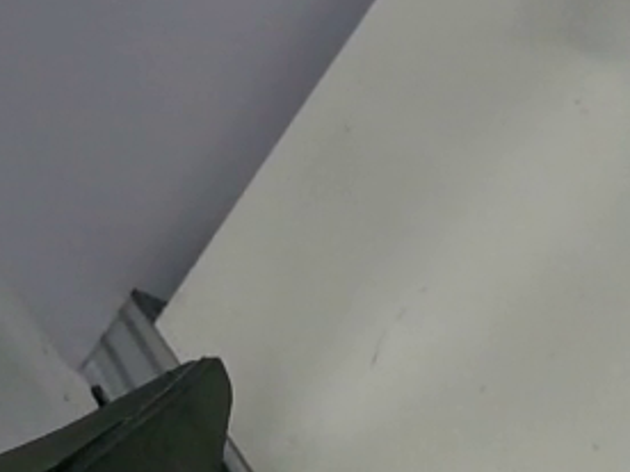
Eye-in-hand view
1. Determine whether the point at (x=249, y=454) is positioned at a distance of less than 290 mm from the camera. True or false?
false
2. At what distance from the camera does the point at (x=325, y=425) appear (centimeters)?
59.2 cm
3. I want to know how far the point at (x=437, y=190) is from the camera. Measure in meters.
0.611 m
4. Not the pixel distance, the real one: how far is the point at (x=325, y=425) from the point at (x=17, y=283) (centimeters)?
33.5 cm
